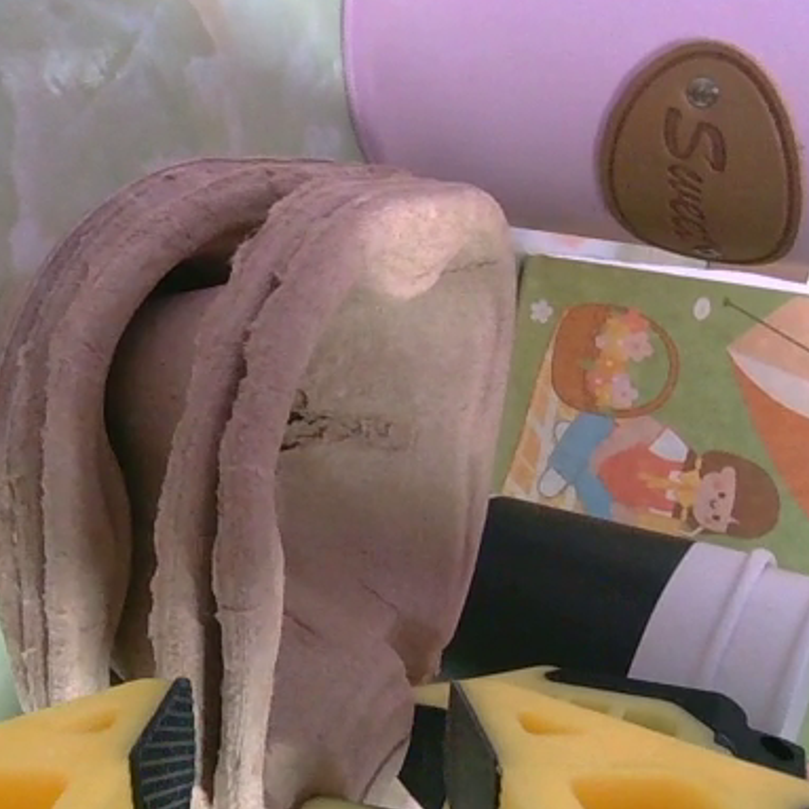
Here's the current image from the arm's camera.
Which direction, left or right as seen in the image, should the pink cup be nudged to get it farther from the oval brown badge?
left

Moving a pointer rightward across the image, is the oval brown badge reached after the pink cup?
yes

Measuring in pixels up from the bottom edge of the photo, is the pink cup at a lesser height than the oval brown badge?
no

